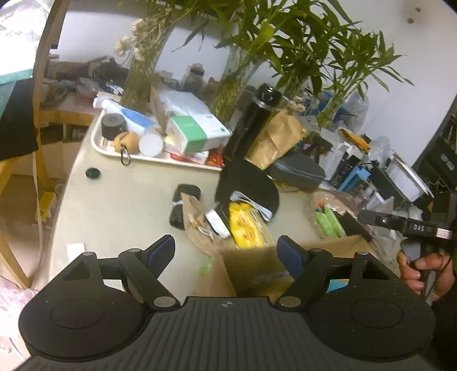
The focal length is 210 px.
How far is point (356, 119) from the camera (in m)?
1.20
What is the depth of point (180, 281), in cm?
28.3
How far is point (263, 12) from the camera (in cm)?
38.1
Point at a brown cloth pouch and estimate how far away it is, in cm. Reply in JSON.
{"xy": [284, 130], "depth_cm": 55.8}
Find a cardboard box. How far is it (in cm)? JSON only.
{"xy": [197, 133], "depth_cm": 44.7}
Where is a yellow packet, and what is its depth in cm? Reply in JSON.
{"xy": [248, 228], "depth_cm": 33.3}
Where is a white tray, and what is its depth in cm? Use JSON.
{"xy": [100, 144], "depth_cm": 39.4}
